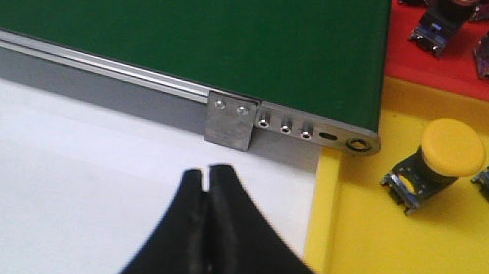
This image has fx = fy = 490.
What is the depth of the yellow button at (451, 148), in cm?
28.5
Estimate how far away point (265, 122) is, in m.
0.325
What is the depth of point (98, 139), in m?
0.376
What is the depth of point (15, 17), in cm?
34.7
